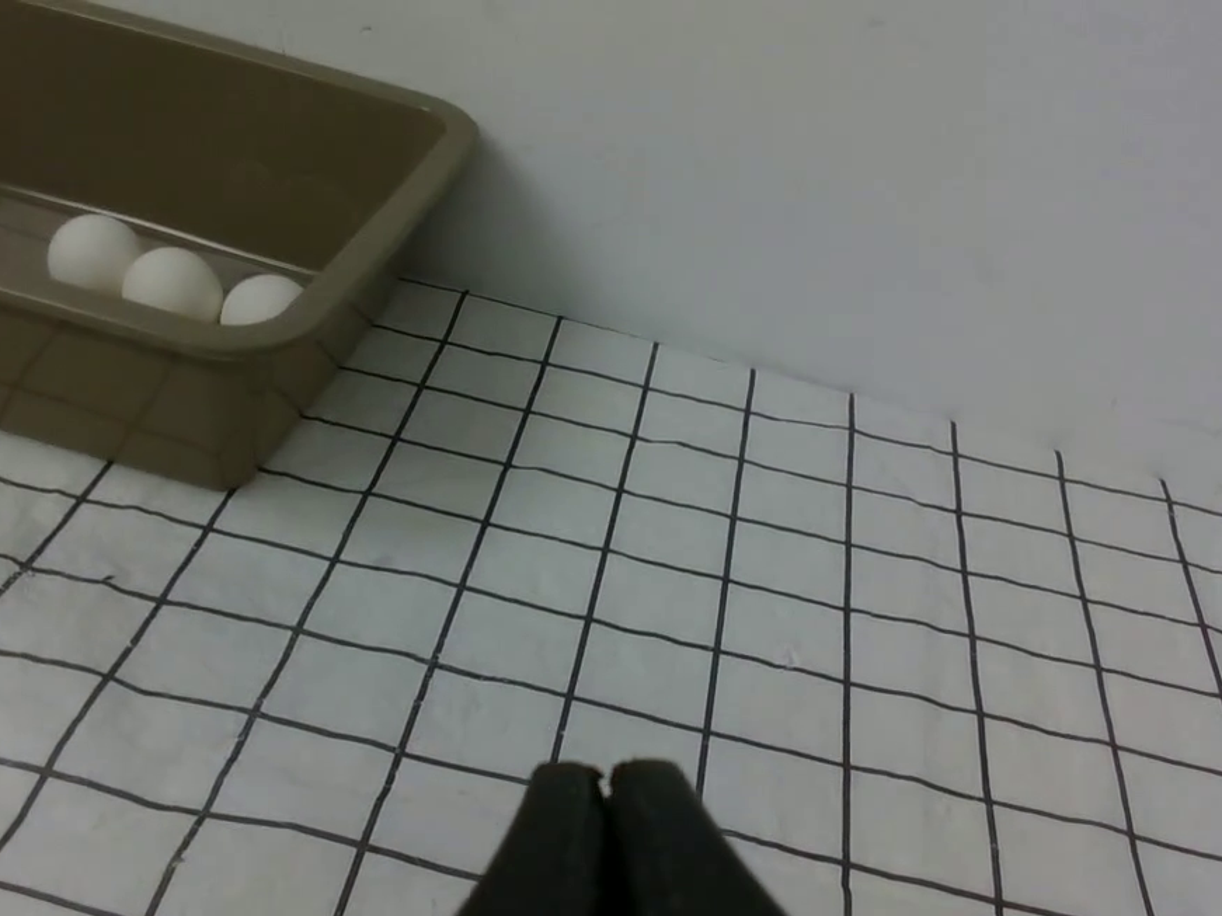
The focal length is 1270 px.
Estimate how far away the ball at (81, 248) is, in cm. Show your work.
Real size ≈ 3.4 cm
Opposite edges: (51, 241), (133, 262)
Size in the image = sqrt((133 - 51)^2 + (262 - 241)^2) = 85 px
Depth = focal length * real size / size in the image = 1270 * 3.4 / 85 = 50.8 cm
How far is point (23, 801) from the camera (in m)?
0.37
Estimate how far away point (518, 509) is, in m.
0.50
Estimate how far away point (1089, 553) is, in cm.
54.1
